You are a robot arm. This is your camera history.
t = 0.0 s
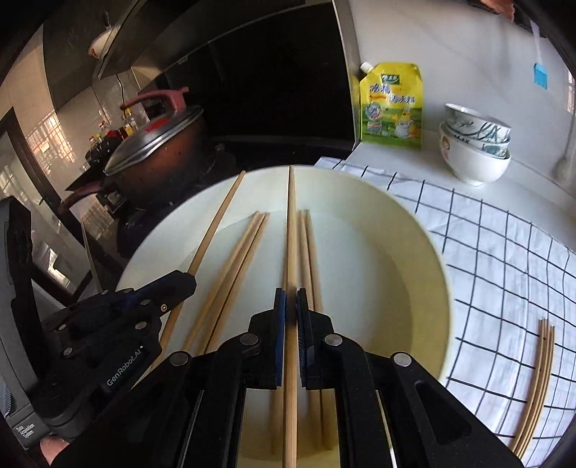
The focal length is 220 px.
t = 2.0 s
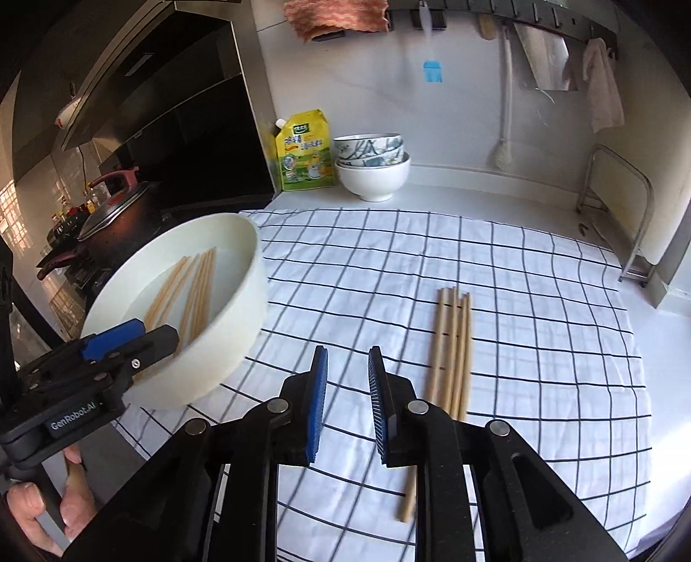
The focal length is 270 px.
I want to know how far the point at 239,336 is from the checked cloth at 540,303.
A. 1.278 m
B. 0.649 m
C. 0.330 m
C.

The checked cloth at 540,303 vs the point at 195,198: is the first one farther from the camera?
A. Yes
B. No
B.

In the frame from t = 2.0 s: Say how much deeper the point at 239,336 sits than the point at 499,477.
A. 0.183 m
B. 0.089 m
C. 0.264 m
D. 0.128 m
A.

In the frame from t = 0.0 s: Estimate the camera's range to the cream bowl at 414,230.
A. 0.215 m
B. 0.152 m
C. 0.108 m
B.

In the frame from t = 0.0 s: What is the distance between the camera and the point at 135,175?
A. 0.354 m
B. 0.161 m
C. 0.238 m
C.

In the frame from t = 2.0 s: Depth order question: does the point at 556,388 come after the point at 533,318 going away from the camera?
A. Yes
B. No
B.

